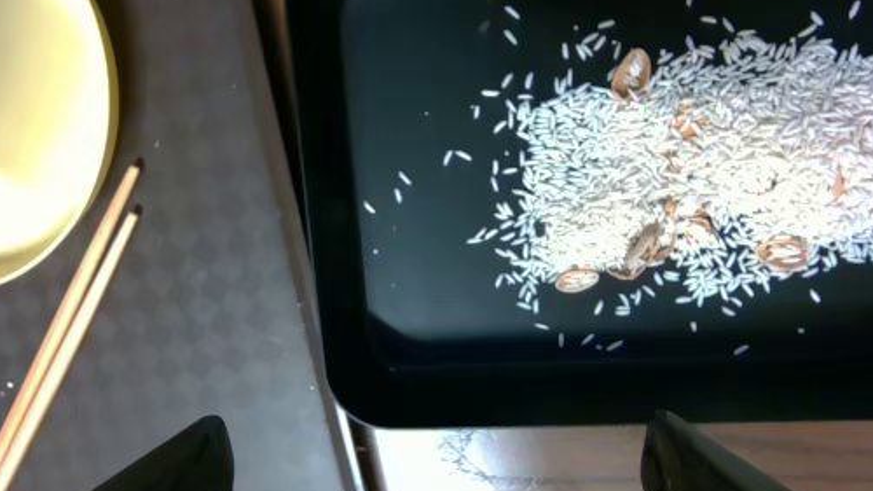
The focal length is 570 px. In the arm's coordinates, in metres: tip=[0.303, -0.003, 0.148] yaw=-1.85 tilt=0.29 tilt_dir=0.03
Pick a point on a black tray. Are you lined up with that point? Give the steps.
Black tray: at (440, 357)
Spot straight below the gripper: (460, 282)
Error right in the image ≈ -0.009 m
Error up in the image ≈ -0.035 m
Image right, in the arm's axes = (cos(yaw), sin(yaw)) = (cos(-1.85), sin(-1.85)) = (-0.276, -0.961)
Image up, in the arm's axes = (-sin(yaw), cos(yaw)) = (0.961, -0.276)
Move = error right * image right + error up * image up = -0.009 * (-0.276, -0.961) + (-0.035) * (0.961, -0.276) = (-0.031, 0.018) m
Target = tip + move = (0.303, -0.003) + (-0.031, 0.018) = (0.272, 0.015) m
Length of the move = sqrt((-0.031)^2 + 0.018^2) = 0.036 m
Lined up (within 0.02 m)? 0.036 >= 0.02, so no
